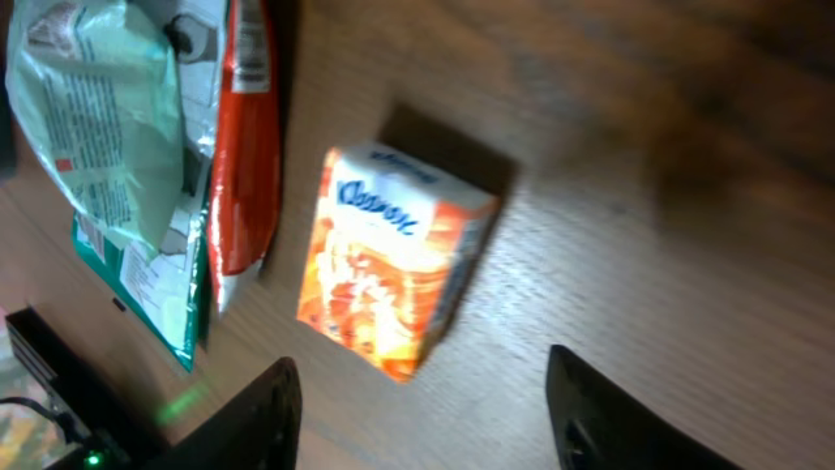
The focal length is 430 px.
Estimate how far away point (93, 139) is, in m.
0.181
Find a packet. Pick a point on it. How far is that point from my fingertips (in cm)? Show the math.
Where the fingertips would meet: at (412, 388), depth ≈ 9.5 cm
Packet: at (401, 221), depth ≈ 12.9 cm
Ahead = object depth - fingertip depth = 12.9 - 9.5 = 3.4 cm
Right of the fingertips ≈ -0.4 cm
Down from the fingertips ≈ -3.8 cm
Total distance = √(ahead² + right² + down²) = √(3.4² + (-0.4)² + (-3.8)²) = 5.1 cm
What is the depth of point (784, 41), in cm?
9.4
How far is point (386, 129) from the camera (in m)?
0.155
